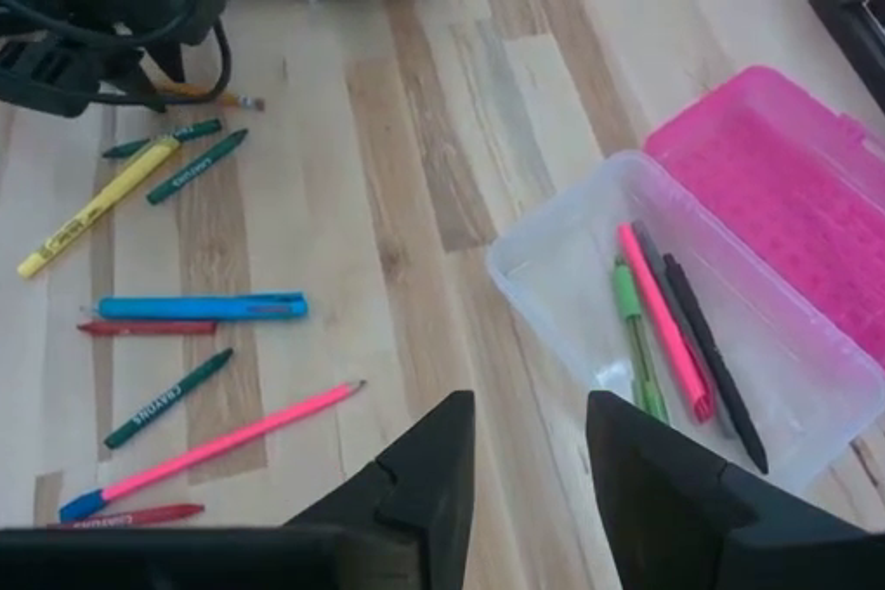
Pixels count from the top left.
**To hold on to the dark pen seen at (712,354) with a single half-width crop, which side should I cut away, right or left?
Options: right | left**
left

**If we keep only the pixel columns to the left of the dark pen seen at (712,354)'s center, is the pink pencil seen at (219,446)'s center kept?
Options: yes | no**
yes

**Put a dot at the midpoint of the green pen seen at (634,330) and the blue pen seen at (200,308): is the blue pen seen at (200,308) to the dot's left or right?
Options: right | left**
left

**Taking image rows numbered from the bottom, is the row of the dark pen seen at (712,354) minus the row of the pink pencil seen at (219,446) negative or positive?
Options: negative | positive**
positive

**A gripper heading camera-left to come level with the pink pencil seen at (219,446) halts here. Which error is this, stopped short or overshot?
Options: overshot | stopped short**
stopped short

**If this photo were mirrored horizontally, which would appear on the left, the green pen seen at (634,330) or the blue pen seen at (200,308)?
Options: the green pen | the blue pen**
the green pen

